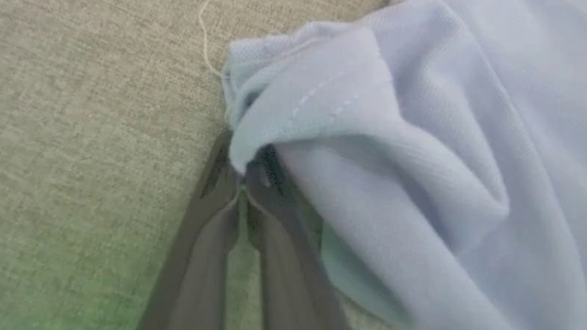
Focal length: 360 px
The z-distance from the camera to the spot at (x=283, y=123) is 0.081 metres.
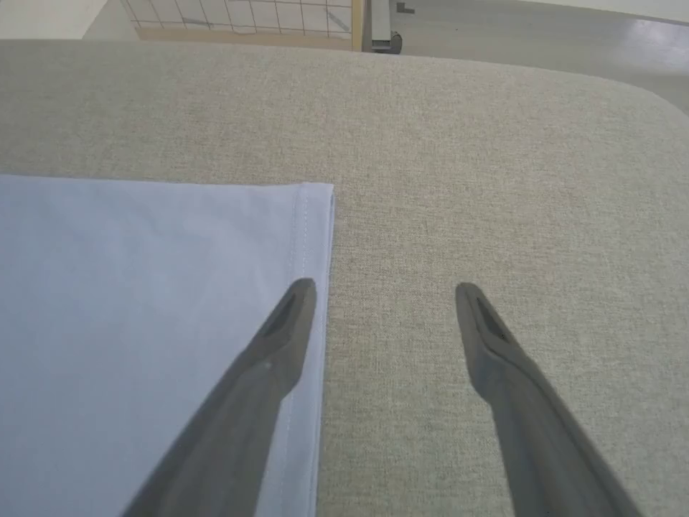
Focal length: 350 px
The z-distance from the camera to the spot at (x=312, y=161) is 0.218 metres.
